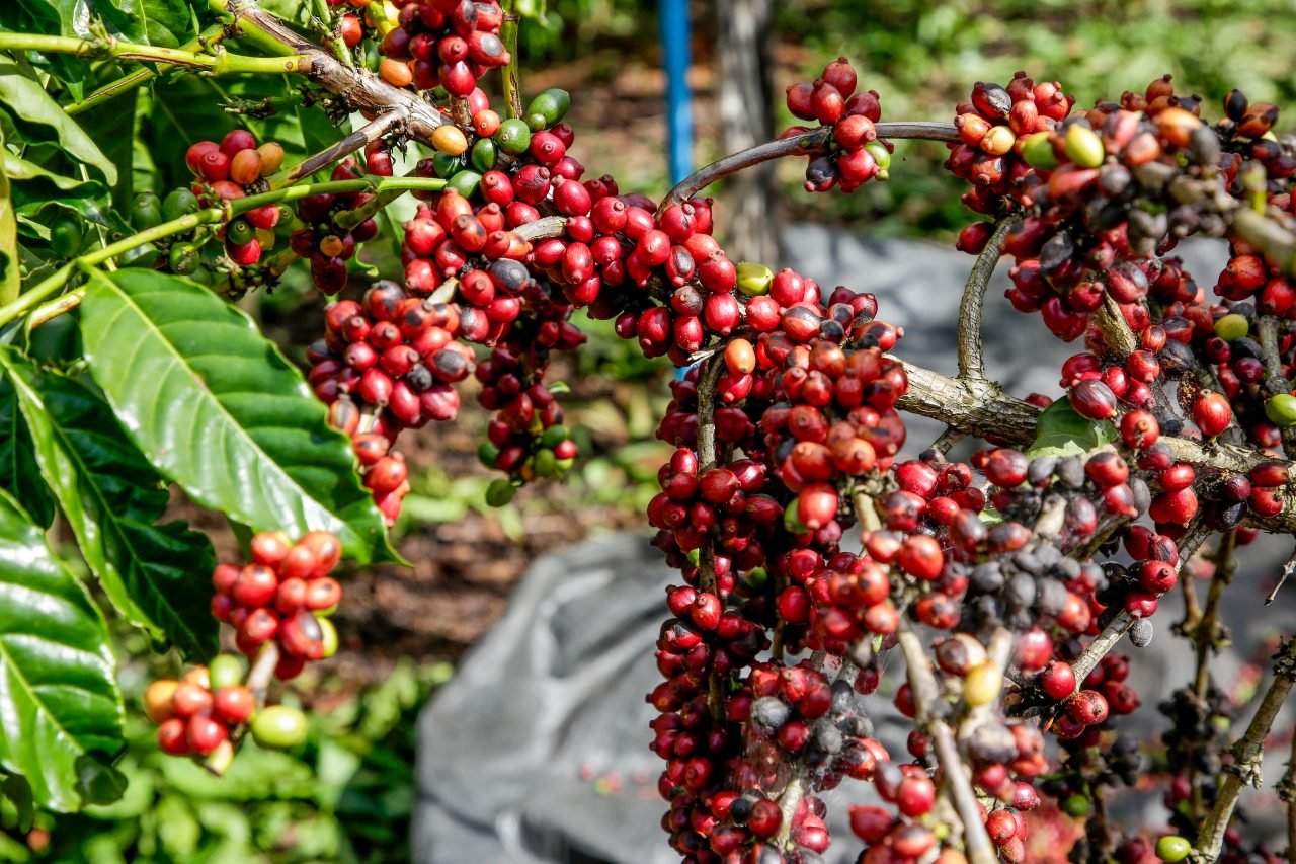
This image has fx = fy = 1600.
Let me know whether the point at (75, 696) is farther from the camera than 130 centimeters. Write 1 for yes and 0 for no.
0
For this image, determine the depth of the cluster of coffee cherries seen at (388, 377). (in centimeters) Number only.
55.6
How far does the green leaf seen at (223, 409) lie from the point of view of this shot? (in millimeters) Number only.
551
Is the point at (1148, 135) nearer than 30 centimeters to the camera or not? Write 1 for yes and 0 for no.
0
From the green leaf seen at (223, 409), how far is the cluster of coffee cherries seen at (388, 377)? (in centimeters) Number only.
5.7
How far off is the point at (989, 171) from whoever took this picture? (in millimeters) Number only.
620
